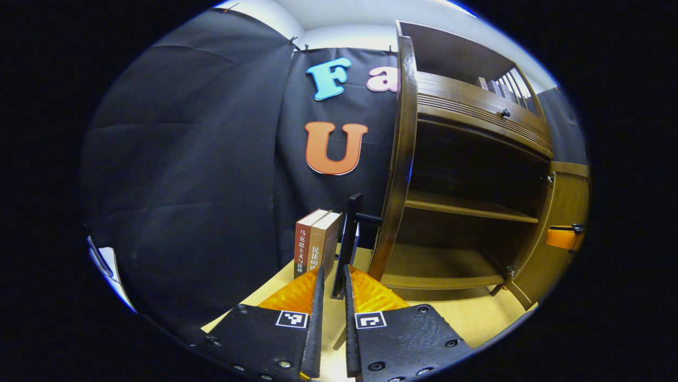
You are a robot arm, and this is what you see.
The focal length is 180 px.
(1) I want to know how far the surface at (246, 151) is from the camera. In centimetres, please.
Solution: 60.9 cm or so.
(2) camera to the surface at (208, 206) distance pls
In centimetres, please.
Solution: Maybe 49.5 cm.
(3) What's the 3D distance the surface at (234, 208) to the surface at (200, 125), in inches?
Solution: Estimated: 15.2 in.
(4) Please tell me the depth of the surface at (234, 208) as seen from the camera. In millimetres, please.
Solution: The camera is 600 mm from the surface at (234, 208).
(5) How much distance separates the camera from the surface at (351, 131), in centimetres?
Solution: Somewhere near 78.3 cm.
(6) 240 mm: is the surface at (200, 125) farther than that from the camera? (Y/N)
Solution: Y
